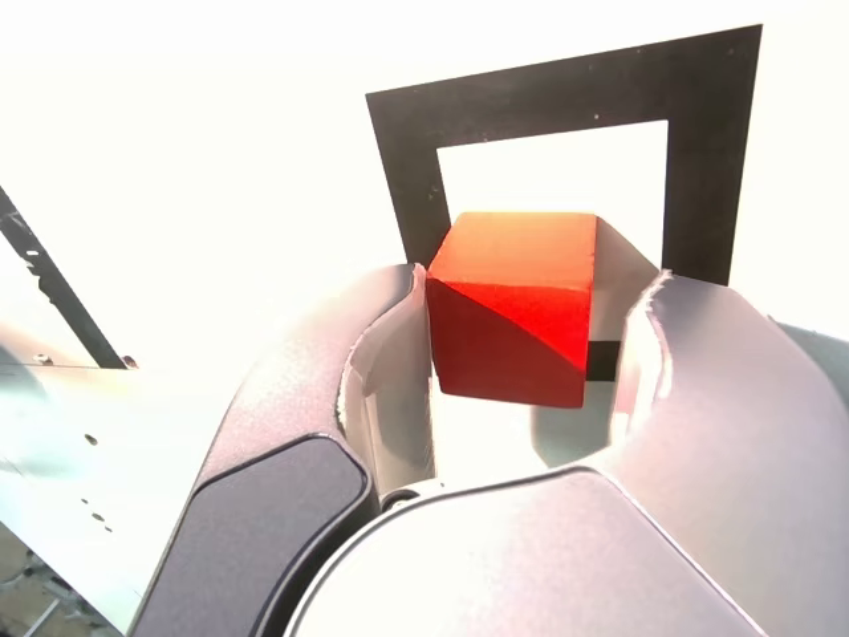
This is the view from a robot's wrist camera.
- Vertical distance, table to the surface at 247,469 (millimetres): 110
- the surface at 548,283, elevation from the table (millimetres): 49
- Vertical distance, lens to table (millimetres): 145
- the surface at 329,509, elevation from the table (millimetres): 113
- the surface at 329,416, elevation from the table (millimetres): 99
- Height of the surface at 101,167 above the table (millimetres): 0
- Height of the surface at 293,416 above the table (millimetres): 100
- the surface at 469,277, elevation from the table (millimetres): 48
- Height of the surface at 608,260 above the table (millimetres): 0
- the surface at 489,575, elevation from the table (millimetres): 118
